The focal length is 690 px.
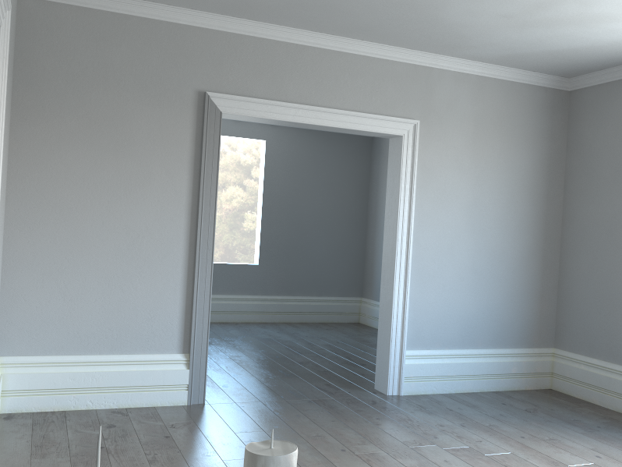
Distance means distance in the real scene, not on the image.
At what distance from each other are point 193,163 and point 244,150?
677 cm

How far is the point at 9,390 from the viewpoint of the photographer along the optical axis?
4.48m

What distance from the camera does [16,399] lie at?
4496 mm

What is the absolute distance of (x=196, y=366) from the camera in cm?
492

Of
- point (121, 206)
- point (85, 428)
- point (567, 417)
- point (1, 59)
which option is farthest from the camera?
point (567, 417)

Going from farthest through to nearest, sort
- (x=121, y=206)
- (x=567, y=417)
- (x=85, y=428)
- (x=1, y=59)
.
(x=567, y=417)
(x=121, y=206)
(x=85, y=428)
(x=1, y=59)

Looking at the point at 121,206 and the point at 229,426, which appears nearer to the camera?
the point at 229,426

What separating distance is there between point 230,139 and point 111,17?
6833 millimetres

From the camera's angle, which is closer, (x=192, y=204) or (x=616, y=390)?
(x=192, y=204)

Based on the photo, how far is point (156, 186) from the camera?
4811 mm

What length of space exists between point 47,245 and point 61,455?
1.43 metres

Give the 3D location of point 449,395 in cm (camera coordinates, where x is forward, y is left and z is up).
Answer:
(557, -112, -132)

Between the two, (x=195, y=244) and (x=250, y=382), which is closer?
(x=195, y=244)

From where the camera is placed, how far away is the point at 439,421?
4.78 metres

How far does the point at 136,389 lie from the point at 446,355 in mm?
2466

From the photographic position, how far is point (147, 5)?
4.70m

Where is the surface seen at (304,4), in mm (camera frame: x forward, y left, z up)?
(4498, 42, 1489)

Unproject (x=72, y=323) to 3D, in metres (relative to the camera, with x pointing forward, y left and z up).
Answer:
(4.64, 1.58, -0.60)

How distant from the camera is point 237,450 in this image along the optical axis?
396 centimetres

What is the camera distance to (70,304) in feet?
15.2

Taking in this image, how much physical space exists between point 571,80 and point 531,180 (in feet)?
3.11

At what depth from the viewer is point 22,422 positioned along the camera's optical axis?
14.1 ft

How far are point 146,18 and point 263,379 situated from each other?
118 inches
